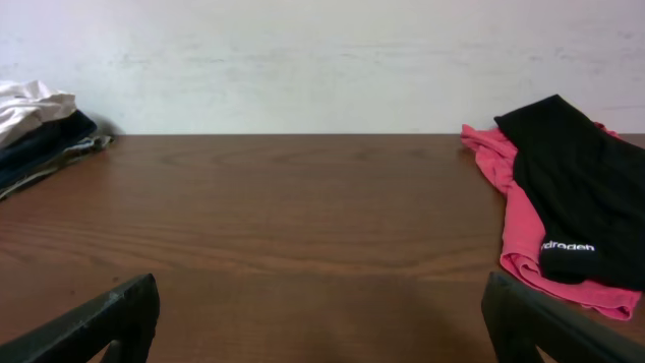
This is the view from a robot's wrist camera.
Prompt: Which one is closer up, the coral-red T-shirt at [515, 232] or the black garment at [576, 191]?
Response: Of the coral-red T-shirt at [515, 232] and the black garment at [576, 191], the camera is closer to the coral-red T-shirt.

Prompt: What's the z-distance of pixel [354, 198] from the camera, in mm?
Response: Pixel [354, 198] has a depth from the camera of 433 mm.

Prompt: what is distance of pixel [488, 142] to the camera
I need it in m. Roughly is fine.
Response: Relative to the camera, pixel [488, 142] sits at a depth of 0.51 m.

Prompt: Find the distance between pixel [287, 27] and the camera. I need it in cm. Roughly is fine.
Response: The estimated depth of pixel [287, 27] from the camera is 54 cm.

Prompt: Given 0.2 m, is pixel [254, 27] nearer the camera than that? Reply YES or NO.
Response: NO.

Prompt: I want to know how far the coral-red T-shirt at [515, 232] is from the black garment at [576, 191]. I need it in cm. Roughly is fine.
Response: The coral-red T-shirt at [515, 232] and the black garment at [576, 191] sit about 13 cm from each other.

